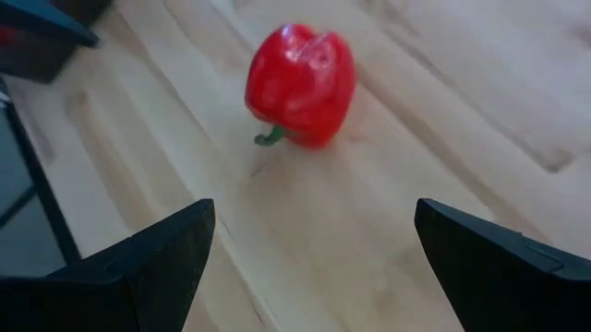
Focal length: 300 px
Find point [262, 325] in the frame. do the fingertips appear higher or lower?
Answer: Higher.
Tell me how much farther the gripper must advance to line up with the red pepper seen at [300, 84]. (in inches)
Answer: Approximately 3.9 inches.
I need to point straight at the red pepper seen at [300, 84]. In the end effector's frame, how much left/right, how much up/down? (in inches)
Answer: Left by 0.3 inches, then up by 1.5 inches.
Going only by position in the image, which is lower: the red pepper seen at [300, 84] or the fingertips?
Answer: The fingertips.
